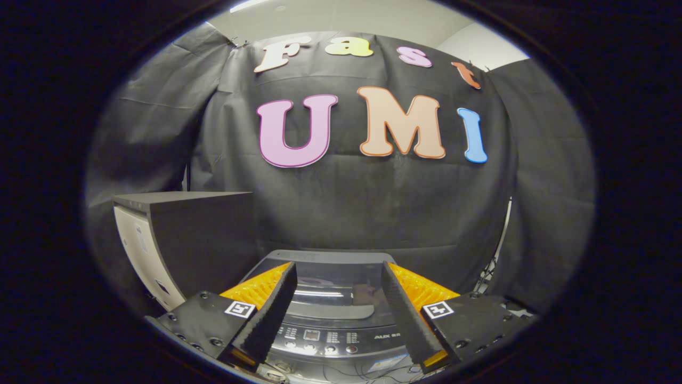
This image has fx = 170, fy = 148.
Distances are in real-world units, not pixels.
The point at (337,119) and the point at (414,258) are 62.2 centimeters apart.
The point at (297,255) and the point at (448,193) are 55.8 centimeters apart.
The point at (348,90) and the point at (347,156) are 28.4 centimeters apart.
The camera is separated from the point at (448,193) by 55.7 centimeters.
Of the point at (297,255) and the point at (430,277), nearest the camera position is the point at (297,255).
